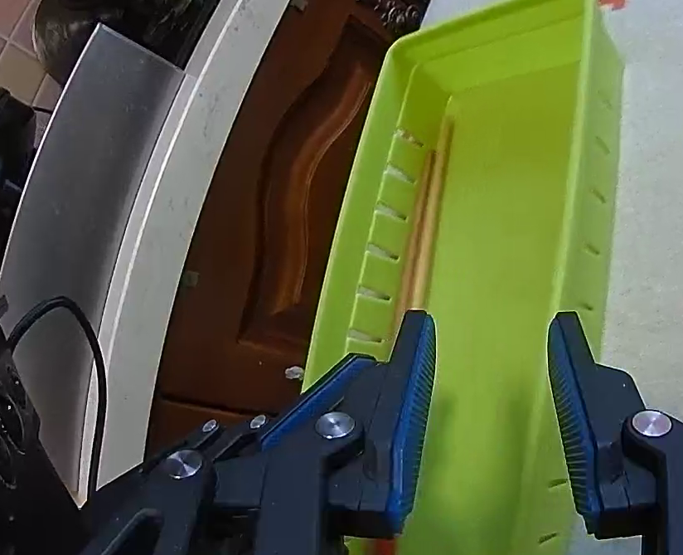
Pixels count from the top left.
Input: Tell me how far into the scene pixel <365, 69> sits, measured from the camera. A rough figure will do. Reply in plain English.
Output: It's 0.45 meters away.
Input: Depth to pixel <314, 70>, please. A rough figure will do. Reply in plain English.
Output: Estimated at 0.41 meters.
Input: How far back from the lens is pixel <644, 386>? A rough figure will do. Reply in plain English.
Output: About 0.15 meters.
